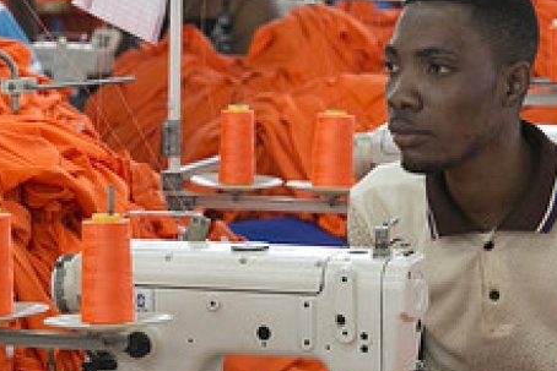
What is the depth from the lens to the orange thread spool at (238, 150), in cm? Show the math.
Edges: (236, 104), (236, 187)
True size across the view ~ 16.3 cm
Size in pixels = 187 - 104 = 83 px
Focal length ~ 1980 px
Distance from the camera = focal length * true size / size in pixels = 1980 * 16.3 / 83 = 388.8 cm
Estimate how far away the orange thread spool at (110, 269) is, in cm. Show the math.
Edges: (107, 212), (107, 325)
True size across the view ~ 13.8 cm
Size in pixels = 325 - 212 = 113 px
Distance from the camera = focal length * true size / size in pixels = 1980 * 13.8 / 113 = 241.8 cm
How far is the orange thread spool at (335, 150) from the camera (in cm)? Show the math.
Edges: (332, 110), (332, 190)
True size across the view ~ 15.7 cm
Size in pixels = 190 - 110 = 80 px
Distance from the camera = focal length * true size / size in pixels = 1980 * 15.7 / 80 = 388.6 cm
